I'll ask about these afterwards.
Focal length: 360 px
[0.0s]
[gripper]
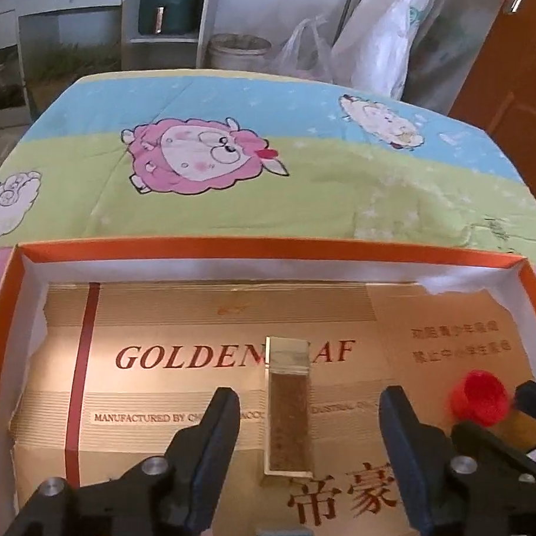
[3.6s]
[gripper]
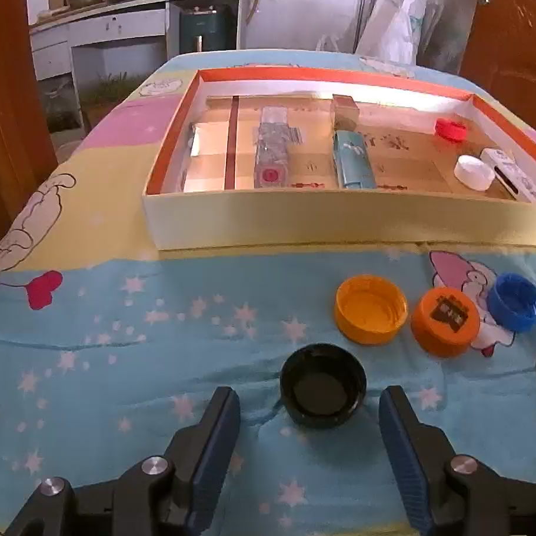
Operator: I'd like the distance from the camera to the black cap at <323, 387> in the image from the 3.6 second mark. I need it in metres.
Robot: It's about 0.129 m away.
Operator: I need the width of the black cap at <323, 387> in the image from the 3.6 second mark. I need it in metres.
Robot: I'd estimate 0.030 m.
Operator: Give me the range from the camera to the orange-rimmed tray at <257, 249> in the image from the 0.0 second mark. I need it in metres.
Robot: Around 0.167 m.
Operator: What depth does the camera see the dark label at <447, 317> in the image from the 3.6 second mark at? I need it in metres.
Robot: Estimated at 0.145 m.
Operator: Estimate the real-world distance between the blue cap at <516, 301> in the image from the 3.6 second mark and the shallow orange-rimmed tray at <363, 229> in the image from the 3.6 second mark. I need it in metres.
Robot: Estimated: 0.088 m.
